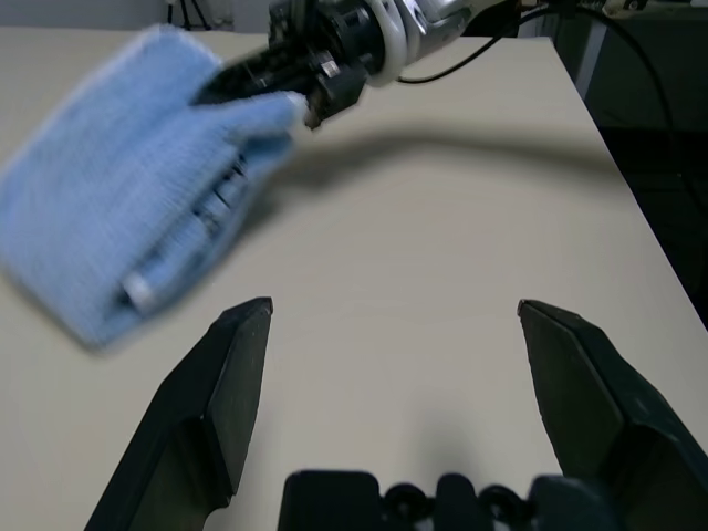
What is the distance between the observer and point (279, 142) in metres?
0.25

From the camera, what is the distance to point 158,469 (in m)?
0.07

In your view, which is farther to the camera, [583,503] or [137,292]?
[137,292]

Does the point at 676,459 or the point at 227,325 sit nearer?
the point at 676,459

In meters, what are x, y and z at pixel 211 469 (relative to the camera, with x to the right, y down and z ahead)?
(-0.026, 0.037, 0.080)

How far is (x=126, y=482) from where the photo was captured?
6.3cm

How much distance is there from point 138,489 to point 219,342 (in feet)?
0.11

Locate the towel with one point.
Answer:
(134, 221)

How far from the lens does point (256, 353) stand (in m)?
0.11

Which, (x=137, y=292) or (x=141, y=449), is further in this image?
(x=137, y=292)

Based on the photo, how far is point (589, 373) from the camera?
84 millimetres

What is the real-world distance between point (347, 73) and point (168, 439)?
23.8 cm

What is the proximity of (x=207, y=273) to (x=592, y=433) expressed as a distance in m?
0.21

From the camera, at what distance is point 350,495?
0.201 ft

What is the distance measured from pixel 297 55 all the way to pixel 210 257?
129mm

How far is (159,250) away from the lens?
0.739 feet

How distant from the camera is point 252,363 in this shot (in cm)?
10.6

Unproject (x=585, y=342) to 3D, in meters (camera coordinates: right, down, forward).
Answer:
(0.048, 0.015, 0.090)
